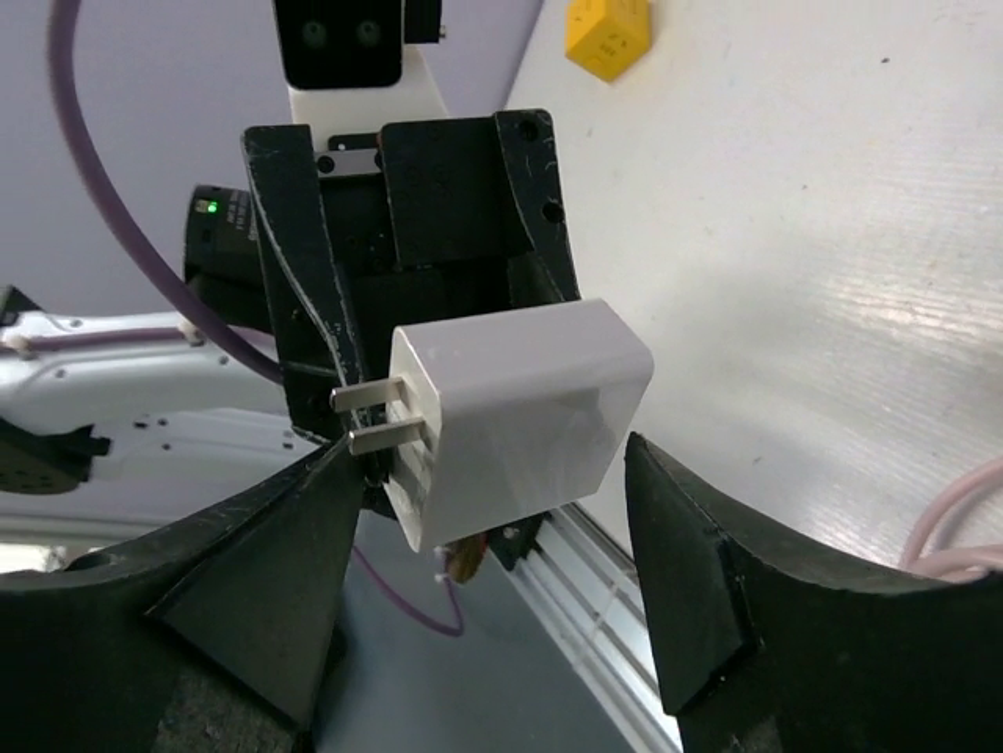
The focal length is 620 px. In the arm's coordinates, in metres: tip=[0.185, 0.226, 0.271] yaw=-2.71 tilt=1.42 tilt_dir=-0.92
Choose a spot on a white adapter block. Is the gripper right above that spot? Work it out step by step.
White adapter block: at (527, 396)
Going straight down, the gripper lands at: (491, 449)
Offset right in the image ≈ 0.026 m
Offset up in the image ≈ 0.004 m
Image right, in the arm's axes = (cos(yaw), sin(yaw)) = (cos(-2.71), sin(-2.71)) = (-0.908, -0.418)
Image up, in the arm's axes = (-sin(yaw), cos(yaw)) = (0.418, -0.908)
Move = offset right × image right + offset up × image up = 0.026 × (-0.908, -0.418) + 0.004 × (0.418, -0.908) = (-0.022, -0.014) m
New position = tip + move = (0.185, 0.226) + (-0.022, -0.014) = (0.163, 0.212) m
Distance to move = √((-0.022)² + (-0.014)²) = 0.026 m
Lined up (within 0.02 m)? 0.026 ≥ 0.02, so no
